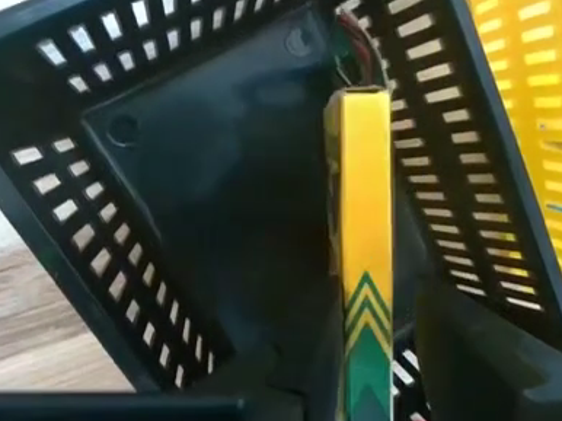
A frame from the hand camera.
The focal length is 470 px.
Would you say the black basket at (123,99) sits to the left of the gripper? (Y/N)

Y

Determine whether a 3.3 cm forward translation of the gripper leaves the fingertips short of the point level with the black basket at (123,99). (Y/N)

Y

